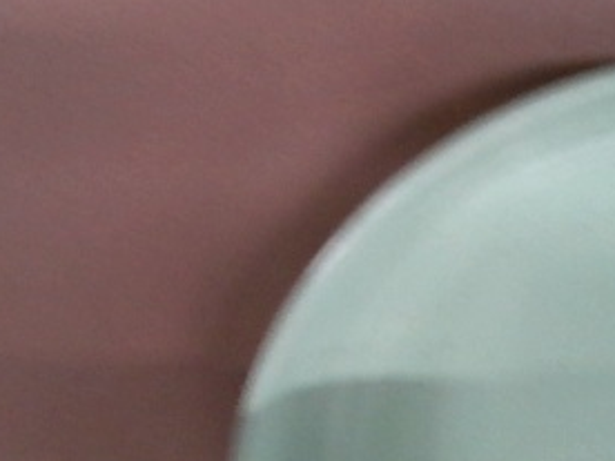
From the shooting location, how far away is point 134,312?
0.203m

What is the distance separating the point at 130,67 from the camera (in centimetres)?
18.8

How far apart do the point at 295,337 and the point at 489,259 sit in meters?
0.047

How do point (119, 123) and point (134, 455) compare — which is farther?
point (134, 455)

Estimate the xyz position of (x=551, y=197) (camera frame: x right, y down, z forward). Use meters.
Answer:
(0.052, -0.007, 0.183)

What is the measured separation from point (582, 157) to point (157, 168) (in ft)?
0.302

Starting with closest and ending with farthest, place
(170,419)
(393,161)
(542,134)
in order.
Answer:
(542,134)
(393,161)
(170,419)

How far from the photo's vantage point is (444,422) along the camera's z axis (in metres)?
0.201

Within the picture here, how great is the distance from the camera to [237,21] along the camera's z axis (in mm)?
183

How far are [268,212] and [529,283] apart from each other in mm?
60

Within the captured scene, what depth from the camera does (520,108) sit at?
156mm

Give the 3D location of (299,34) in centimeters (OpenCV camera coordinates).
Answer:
(-0.2, -4.2, 18.3)

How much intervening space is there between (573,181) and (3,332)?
0.136m

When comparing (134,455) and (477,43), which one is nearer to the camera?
(477,43)

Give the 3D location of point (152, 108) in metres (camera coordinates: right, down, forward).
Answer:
(-0.034, -0.027, 0.190)

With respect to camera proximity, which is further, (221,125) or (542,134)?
(221,125)

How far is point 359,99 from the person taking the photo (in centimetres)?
18.6

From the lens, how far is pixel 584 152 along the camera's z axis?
0.582ft

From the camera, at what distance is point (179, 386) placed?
208 millimetres

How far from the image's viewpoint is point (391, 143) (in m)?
0.189

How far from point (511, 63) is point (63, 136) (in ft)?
0.326

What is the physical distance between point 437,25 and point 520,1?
0.058 ft

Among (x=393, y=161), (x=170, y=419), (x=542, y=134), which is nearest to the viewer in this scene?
(x=542, y=134)
